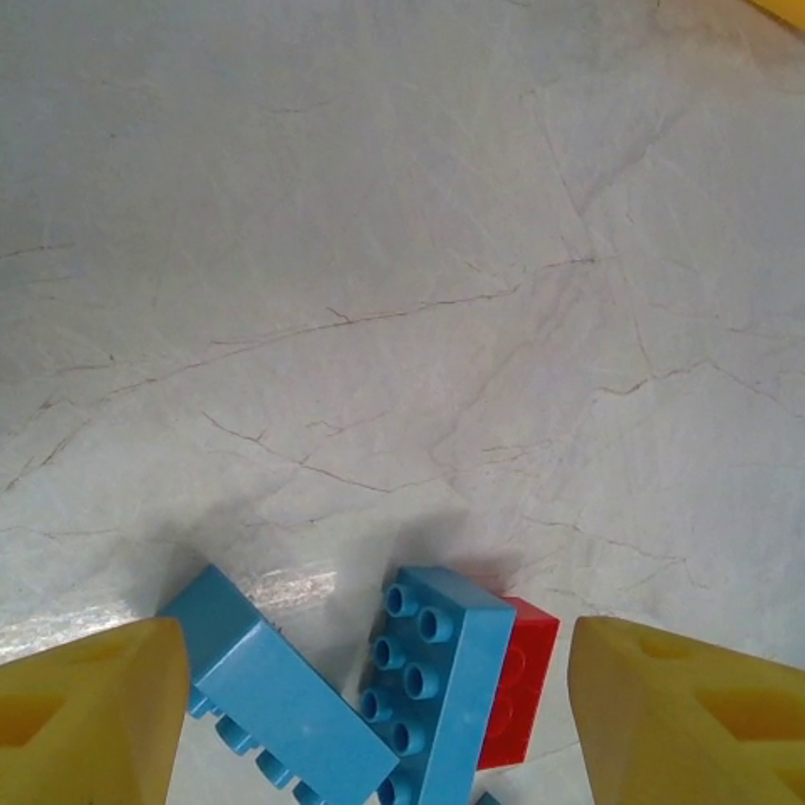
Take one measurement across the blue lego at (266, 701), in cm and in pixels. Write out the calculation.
Real size ≈ 2.5 cm
Edges: (224, 742), (308, 662)
Size in pixels = √((308 - 224)² + (742 - 662)²) = 116 px
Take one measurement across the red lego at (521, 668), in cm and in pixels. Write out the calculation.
Real size ≈ 5.0 cm
Edges: (507, 763), (532, 606)
Size in pixels = √((532 - 507)² + (763 - 606)²) = 159 px
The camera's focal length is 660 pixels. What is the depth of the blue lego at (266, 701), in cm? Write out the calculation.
Distance from the camera = focal length × real size / size in pixels = 660 × 2.5 / 116 = 14.2 cm
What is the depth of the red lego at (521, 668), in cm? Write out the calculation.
Distance from the camera = focal length × real size / size in pixels = 660 × 5.0 / 159 = 20.8 cm
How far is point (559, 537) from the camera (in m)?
0.235
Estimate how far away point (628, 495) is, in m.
0.253
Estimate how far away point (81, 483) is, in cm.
14.6
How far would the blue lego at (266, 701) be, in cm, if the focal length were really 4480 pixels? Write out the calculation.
Distance from the camera = focal length × real size / size in pixels = 4480 × 2.5 / 116 = 96.6 cm
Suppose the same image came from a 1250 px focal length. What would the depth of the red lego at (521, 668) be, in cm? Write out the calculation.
Distance from the camera = focal length × real size / size in pixels = 1250 × 5.0 / 159 = 39.3 cm
